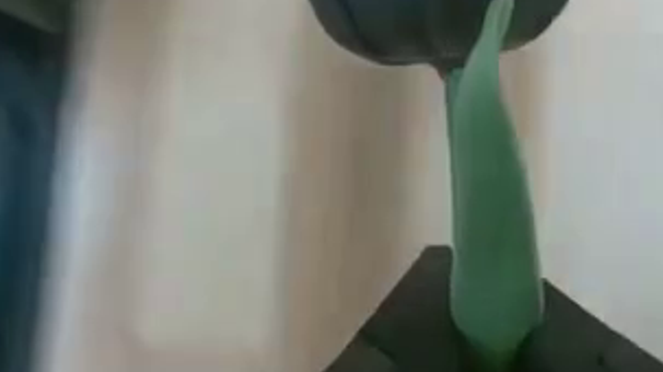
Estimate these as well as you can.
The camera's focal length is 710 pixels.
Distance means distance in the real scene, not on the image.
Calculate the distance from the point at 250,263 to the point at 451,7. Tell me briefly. Roughly 0.084 m.
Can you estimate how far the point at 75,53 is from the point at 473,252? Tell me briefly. About 0.120 m, straight-line.
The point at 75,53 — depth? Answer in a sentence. I'd estimate 0.168 m.
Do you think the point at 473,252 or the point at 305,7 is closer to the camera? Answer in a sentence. The point at 473,252 is closer to the camera.
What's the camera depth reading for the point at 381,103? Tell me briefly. 0.147 m or so.
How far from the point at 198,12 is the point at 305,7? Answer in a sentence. It comes to 0.025 m.
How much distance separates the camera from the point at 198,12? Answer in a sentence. That's 0.161 m.
